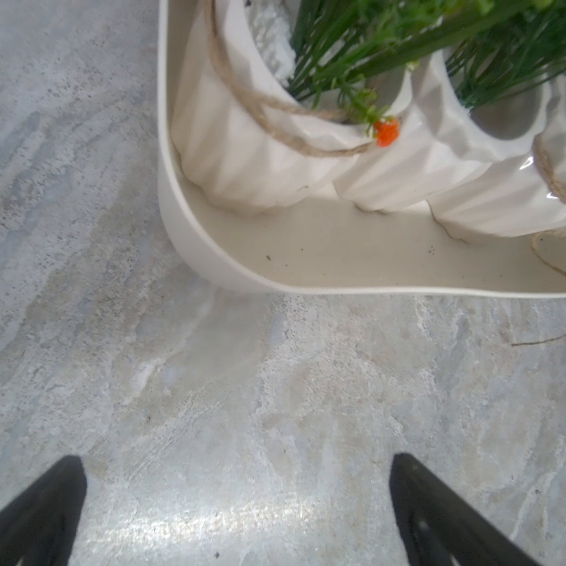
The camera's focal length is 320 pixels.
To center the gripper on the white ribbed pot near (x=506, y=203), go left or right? Right, as far as I can tell.
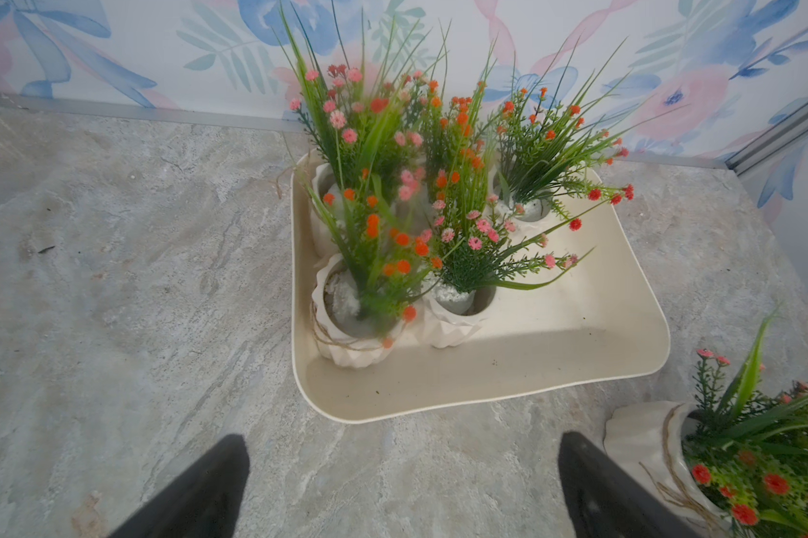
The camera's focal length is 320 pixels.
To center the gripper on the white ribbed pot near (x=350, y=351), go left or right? Left, as far as I can tell.
